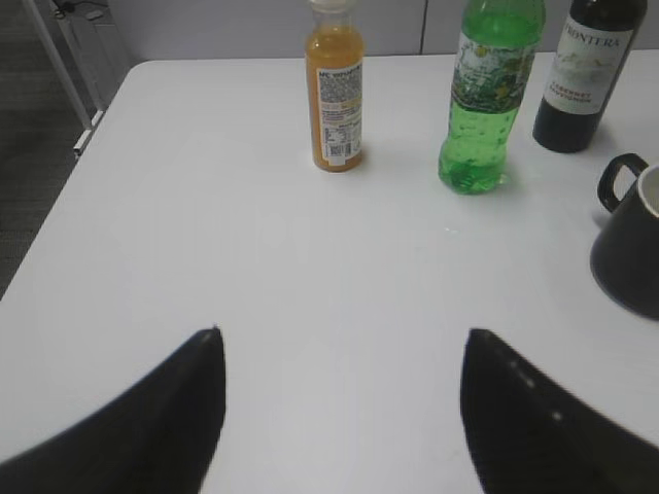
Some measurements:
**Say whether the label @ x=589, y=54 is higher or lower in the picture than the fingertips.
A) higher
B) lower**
A

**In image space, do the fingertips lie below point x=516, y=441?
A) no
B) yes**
A

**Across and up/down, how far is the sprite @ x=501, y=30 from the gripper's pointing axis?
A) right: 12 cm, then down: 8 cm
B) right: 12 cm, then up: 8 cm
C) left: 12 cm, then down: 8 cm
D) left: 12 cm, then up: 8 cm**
B

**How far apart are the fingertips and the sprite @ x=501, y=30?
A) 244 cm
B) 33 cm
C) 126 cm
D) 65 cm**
B

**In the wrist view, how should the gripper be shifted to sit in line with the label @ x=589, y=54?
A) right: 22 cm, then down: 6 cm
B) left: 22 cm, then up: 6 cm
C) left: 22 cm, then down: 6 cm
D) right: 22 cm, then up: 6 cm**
D

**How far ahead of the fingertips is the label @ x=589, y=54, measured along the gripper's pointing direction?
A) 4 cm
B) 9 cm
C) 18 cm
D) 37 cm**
D

